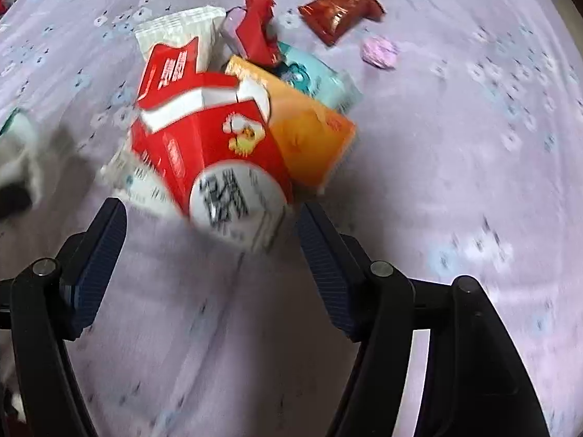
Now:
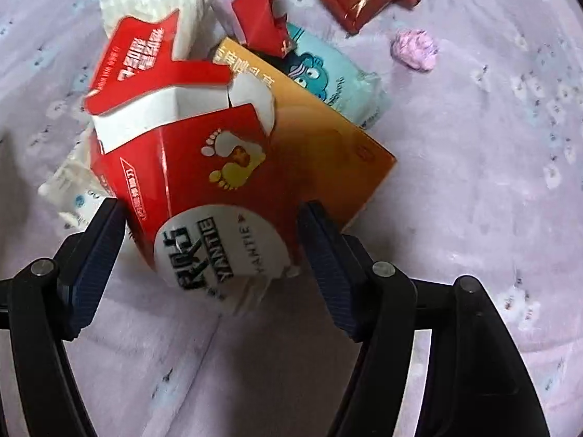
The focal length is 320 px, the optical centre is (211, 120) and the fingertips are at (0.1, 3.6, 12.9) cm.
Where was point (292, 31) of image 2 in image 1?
[282, 48]
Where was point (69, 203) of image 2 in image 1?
[123, 181]
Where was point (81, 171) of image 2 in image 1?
[131, 156]
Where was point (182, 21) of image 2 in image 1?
[201, 44]
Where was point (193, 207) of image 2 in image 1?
[218, 165]
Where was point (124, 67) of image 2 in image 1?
[162, 79]
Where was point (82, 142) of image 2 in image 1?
[130, 136]
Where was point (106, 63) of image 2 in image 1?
[147, 77]
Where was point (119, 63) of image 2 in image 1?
[157, 76]
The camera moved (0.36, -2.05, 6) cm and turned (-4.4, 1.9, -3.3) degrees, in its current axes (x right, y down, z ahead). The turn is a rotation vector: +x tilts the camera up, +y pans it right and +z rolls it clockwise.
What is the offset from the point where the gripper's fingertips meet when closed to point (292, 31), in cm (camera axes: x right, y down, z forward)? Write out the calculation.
In image 1: (282, 48)
Lens distortion: small
Corrected for the turn = (282, 48) rotated by (4.4, -1.9, 3.3) degrees = (277, 26)
Shift in x = 277 − 292 = -15 px
Pixels from centre = 277 − 211 = 66 px
Depth = (focal length × move right − pixels from centre × move ahead) / shift = (320 × 0.36 − 66 × 6) / (-15) = (115.2 − 396) / (-15) = -280.8 / (-15) = 18.7 cm
Right of the camera ≈ 5.0 cm
Down from the camera ≈ -5.5 cm
Offset = (right, down, depth) − fingertips = (5.0, -5.5, 18.7) − (0.1, 3.6, 12.9) = (4.9, -9.1, 5.8) cm
Would closing now pinch that exact spot? no
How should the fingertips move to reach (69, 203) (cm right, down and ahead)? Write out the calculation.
In image 1: (123, 181)
Lens distortion: too large to triangulate
Depth by eye ≈ 15.1 cm
Right of the camera ≈ -7.4 cm
Down from the camera ≈ 4.3 cm
Offset = (right, down, depth) − fingertips = (-7.4, 4.3, 15.1) − (0.1, 3.6, 12.9) = (-7.5, 0.7, 2.2) cm
Would closing now pinch that exact spot? no
